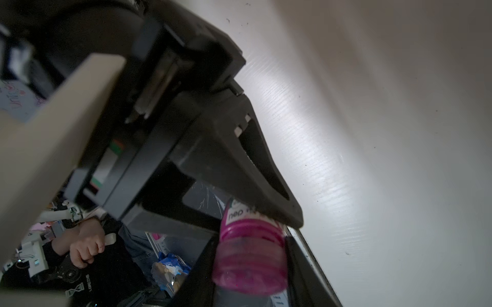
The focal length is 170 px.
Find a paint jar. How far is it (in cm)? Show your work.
Pixel: (250, 263)
Edge pixels: (219, 242), (285, 254)
Size in the image = sqrt((285 - 219)^2 + (254 - 242)^2) = 67 px
True size: about 3.2 cm
Distance from the camera = focal length * true size / size in the image = 170 * 3.2 / 67 = 8.1 cm
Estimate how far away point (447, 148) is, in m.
0.152
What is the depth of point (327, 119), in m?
0.196
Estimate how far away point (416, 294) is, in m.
0.195
